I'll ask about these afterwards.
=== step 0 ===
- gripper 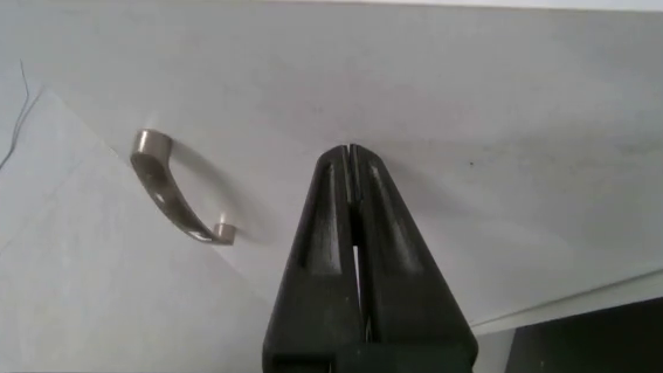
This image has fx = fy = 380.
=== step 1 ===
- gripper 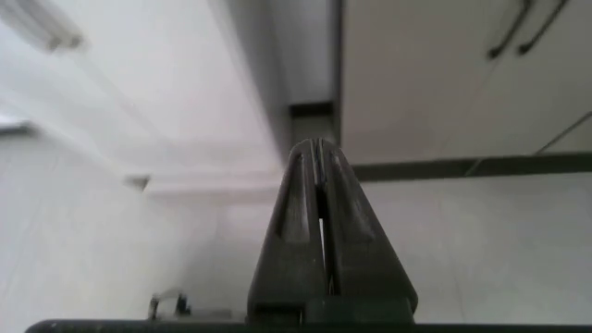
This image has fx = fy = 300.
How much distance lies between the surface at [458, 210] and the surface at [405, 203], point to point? About 16.3 centimetres.
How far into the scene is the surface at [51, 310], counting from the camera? About 101.3 centimetres.
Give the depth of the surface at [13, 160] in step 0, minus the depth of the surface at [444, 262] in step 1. 15.0 centimetres.
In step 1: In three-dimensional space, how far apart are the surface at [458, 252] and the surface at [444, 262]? About 5.5 centimetres.
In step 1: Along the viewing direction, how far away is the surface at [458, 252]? About 89.9 centimetres.
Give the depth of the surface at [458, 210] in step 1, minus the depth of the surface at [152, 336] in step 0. 12.9 centimetres.
